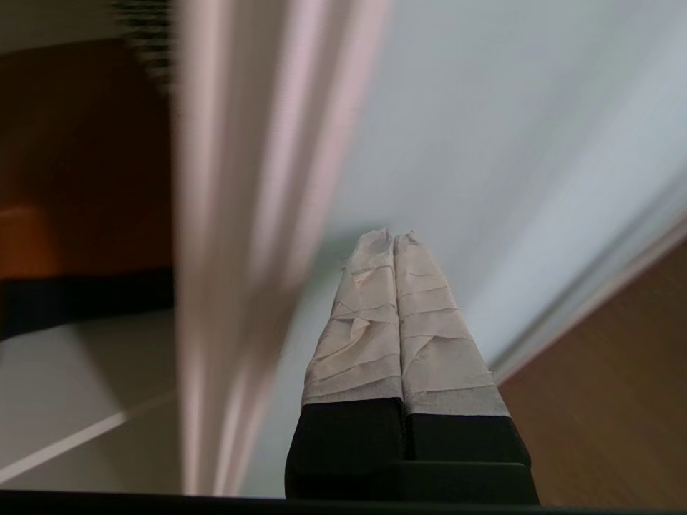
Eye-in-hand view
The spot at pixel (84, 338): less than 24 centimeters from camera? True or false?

false

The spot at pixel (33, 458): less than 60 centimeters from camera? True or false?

true

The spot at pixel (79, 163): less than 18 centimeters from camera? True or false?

false

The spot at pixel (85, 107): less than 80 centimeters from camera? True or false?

true

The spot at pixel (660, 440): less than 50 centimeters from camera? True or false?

false

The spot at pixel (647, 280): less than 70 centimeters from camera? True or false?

false

